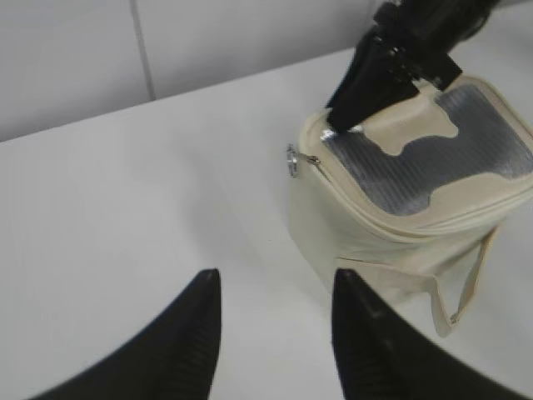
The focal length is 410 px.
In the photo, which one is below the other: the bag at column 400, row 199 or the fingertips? the fingertips
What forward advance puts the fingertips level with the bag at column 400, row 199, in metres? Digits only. 0.176
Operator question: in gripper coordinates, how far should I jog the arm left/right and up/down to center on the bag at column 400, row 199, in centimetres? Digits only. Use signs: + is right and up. (9.4, -4.0)
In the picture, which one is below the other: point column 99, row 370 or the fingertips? point column 99, row 370
